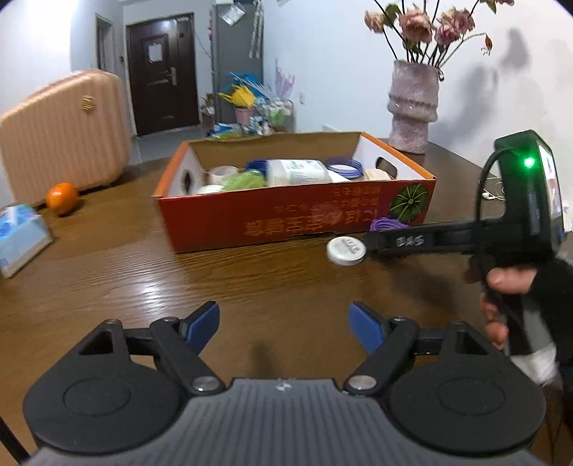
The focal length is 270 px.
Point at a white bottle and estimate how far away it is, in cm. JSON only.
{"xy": [281, 172], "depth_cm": 36.6}
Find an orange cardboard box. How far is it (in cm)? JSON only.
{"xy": [231, 219], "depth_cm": 27.2}
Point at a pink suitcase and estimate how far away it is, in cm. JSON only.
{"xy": [70, 133], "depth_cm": 35.5}
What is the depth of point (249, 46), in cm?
238.8
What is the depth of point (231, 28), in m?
2.21
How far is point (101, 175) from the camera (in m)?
0.43
